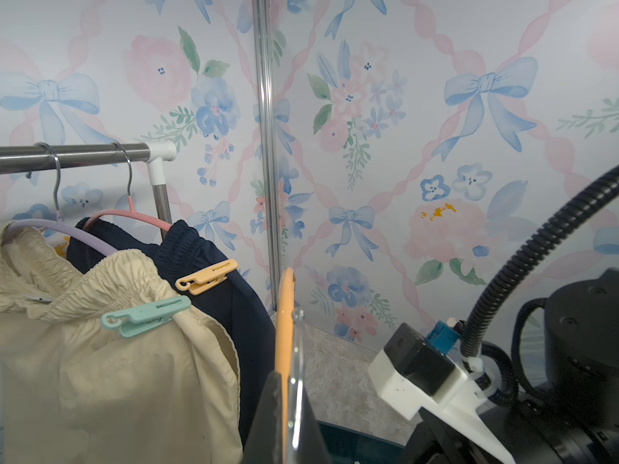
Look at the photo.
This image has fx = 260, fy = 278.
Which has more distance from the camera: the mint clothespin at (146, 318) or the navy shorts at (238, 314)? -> the navy shorts
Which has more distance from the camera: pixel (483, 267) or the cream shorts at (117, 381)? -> pixel (483, 267)
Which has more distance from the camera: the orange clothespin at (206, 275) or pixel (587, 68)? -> pixel (587, 68)
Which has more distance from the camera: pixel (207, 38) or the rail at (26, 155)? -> pixel (207, 38)
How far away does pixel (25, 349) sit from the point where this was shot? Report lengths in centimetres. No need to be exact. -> 29 centimetres
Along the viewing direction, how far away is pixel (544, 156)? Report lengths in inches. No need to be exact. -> 21 inches
